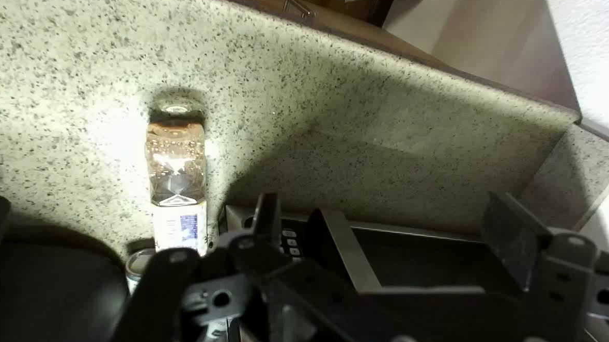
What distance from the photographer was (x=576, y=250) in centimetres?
11.1

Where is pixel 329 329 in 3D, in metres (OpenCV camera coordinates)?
(0.005, 0.033, 0.078)

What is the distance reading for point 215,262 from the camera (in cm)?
11.5

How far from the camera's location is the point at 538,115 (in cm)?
55.5

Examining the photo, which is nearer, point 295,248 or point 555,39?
point 295,248

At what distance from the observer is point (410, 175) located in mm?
553

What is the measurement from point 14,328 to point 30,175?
156 millimetres

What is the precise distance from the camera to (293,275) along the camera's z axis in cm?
9.3

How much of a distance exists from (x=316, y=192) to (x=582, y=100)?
1.473ft

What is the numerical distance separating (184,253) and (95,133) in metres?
0.361

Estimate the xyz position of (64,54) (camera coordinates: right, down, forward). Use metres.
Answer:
(-0.226, -0.110, 0.363)

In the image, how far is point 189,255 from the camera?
4.30 inches

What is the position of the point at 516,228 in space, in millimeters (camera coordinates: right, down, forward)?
(76, 21, 134)

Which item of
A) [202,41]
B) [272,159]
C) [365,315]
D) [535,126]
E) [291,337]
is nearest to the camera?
[365,315]

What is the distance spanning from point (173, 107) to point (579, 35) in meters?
0.633

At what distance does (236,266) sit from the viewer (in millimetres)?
109

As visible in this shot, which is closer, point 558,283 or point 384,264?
point 558,283

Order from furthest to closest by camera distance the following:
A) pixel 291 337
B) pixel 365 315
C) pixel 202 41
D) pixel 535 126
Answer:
pixel 535 126
pixel 202 41
pixel 291 337
pixel 365 315

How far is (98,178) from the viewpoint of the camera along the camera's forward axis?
1.436 feet

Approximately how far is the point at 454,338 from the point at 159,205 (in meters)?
0.383

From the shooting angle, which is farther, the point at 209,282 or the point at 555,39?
the point at 555,39

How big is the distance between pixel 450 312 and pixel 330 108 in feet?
1.275

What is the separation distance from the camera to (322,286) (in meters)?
0.089
